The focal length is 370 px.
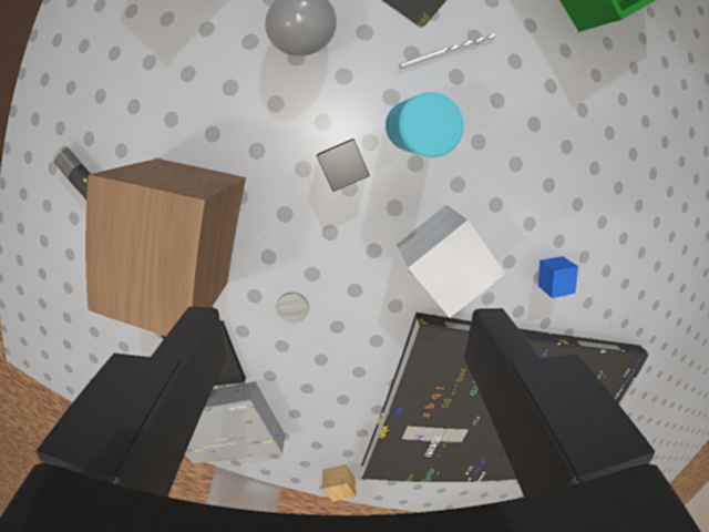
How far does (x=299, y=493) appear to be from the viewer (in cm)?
134.0

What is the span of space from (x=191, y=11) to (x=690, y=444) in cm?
79.9

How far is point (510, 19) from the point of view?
17.1 centimetres

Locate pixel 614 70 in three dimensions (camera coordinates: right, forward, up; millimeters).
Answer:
(178, 181, 134)

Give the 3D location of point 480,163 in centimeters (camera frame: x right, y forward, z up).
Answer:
(7.5, 20.4, 6.1)

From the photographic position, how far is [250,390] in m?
0.24

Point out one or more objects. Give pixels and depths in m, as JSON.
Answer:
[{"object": "coin", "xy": [293, 307], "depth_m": 0.230}, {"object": "ball", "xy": [300, 26], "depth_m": 0.142}, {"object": "cube", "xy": [557, 276], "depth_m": 0.211}, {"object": "cylinder", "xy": [425, 124], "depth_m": 0.148}, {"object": "block", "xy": [342, 164], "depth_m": 0.181}]

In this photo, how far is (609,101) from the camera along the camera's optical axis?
7.45 inches

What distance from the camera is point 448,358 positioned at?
0.23 meters

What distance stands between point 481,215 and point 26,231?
0.33 m

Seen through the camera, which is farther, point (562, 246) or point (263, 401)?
point (263, 401)

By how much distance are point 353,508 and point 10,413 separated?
1.83 metres

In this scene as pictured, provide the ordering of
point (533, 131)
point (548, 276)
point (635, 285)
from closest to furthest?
point (533, 131), point (548, 276), point (635, 285)

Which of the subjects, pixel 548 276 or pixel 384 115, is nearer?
pixel 384 115

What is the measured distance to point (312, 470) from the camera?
0.29 metres

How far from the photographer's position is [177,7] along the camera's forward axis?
0.16 m

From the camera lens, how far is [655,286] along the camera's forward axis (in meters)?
0.24

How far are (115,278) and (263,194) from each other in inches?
3.78
